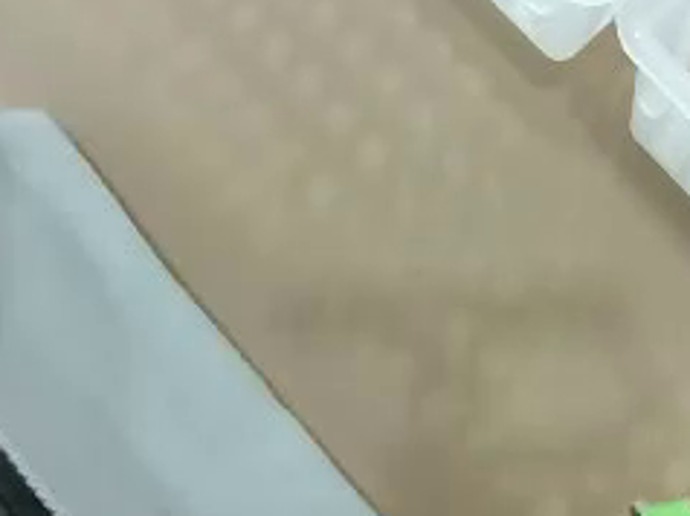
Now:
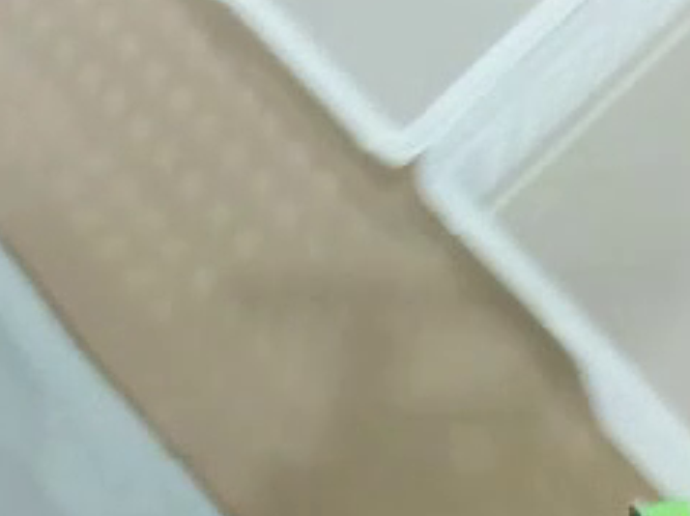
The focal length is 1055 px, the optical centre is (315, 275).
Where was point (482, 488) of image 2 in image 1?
[657, 450]
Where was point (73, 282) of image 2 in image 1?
[163, 194]
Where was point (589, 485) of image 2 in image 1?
out of view
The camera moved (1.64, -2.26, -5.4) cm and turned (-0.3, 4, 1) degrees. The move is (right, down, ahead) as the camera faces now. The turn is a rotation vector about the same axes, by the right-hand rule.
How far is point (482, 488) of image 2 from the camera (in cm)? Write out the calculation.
Match in image 1: (657, 450)
Lens distortion: too large to triangulate
Depth ≈ 29.4 cm
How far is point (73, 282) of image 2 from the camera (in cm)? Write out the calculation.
Match in image 1: (163, 194)
Lens distortion: small
With the camera's turn undone = (163, 194) rotated by (0.3, -4, -1) degrees = (85, 191)
Parallax in y = 191 - 282 = -91 px
Pixels from centre = 191 - 275 = -84 px
Depth = (focal length * move down - pixels from centre * move ahead) / parallax = (1055 * (-2.26) - (-84) * (-5.4)) / (-91) = (-2384.3 - 453.6) / (-91) = -2837.9 / (-91) = 31.2 cm
